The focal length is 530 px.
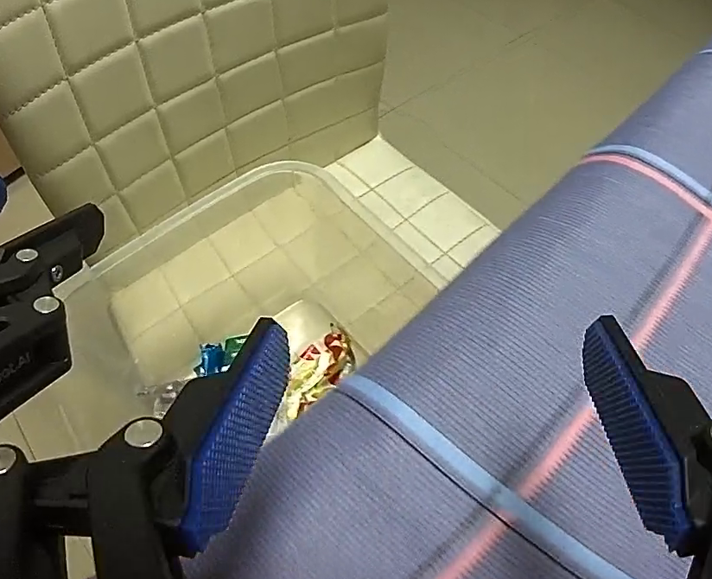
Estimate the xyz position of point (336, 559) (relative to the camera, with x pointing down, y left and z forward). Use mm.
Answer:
(81, 8, 146)

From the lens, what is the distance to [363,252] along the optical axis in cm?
41.7

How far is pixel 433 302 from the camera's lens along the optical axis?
0.207 metres

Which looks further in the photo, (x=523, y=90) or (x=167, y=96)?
(x=523, y=90)

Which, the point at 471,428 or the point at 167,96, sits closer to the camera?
the point at 471,428

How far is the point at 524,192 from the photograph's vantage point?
1.201m

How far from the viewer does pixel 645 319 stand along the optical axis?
18.2 cm

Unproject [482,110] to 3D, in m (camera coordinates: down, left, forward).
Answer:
(-0.478, -0.336, 1.342)

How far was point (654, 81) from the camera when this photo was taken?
142.5cm

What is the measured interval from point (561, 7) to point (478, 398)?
1.931m

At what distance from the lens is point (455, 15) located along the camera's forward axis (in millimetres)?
1584

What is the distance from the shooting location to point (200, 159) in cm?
50.0

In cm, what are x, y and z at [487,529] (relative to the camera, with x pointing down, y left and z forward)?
(7.5, -3.7, 14.8)

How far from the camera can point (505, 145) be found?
127.4 cm

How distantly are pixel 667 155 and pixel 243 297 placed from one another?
1.382ft

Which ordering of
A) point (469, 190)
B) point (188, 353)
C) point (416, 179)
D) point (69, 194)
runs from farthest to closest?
point (469, 190) > point (416, 179) > point (188, 353) > point (69, 194)

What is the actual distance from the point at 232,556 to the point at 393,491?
54 mm

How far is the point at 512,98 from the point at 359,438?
1401mm

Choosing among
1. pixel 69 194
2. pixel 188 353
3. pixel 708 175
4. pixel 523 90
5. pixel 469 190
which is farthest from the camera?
pixel 523 90

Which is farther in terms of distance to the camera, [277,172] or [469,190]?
[469,190]

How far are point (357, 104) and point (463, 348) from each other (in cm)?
45.9

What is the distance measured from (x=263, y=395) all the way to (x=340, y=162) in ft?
1.823

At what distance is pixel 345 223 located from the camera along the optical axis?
41.4 centimetres
